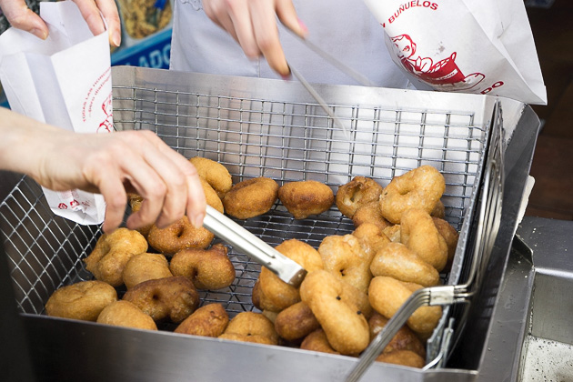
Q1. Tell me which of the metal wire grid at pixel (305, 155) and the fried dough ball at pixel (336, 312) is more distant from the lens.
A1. The more distant is the metal wire grid.

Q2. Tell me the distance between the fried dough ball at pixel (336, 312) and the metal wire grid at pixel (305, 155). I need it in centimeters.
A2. roughly 36.5 cm

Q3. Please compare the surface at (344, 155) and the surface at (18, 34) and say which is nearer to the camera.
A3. the surface at (18, 34)

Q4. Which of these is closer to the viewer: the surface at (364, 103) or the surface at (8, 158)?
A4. the surface at (8, 158)

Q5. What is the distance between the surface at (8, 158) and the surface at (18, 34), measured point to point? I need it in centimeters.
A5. approx 28.7 cm

